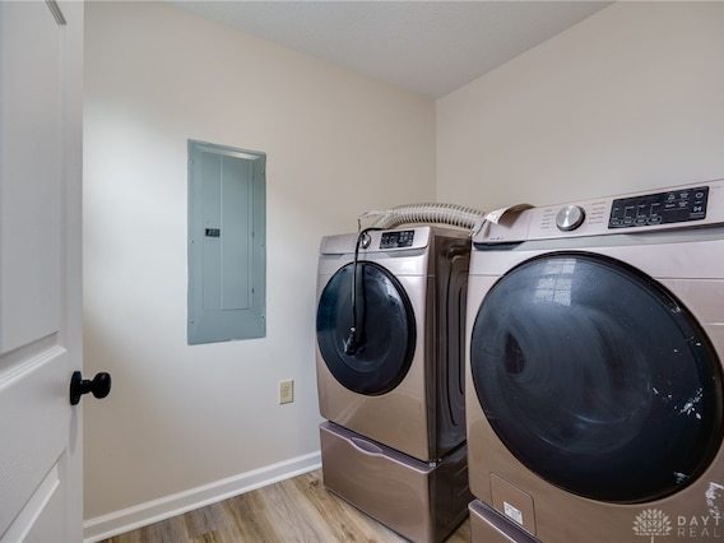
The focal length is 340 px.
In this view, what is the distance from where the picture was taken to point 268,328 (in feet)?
5.75

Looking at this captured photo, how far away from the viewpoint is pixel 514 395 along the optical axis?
900mm

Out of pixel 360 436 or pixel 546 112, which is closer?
pixel 360 436

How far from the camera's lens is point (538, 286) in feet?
2.83

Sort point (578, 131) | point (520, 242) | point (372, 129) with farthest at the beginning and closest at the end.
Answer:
point (372, 129) > point (578, 131) > point (520, 242)

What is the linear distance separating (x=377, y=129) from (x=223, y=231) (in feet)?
3.87

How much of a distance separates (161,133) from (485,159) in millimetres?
1751

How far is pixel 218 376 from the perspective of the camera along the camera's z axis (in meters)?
1.63

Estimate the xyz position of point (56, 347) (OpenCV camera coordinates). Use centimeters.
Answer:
(-56, 14, 63)

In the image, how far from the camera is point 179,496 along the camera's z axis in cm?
152

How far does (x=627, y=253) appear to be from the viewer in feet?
2.40

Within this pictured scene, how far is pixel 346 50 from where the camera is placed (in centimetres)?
186

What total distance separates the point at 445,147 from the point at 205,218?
1657 millimetres

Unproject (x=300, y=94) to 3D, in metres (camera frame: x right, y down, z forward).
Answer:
(-0.34, -0.97, 1.88)

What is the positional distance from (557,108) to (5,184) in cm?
207

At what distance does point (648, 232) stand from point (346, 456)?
54.3 inches

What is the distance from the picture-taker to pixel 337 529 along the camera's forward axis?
140 cm

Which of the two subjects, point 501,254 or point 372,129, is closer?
point 501,254

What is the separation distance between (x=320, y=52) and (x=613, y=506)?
222 centimetres

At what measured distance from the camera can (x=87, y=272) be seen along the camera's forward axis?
136cm

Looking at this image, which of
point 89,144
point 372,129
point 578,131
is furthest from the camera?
point 372,129

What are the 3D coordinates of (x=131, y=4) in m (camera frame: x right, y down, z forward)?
(-0.97, -1.13, 1.45)

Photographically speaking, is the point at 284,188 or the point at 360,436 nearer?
the point at 360,436
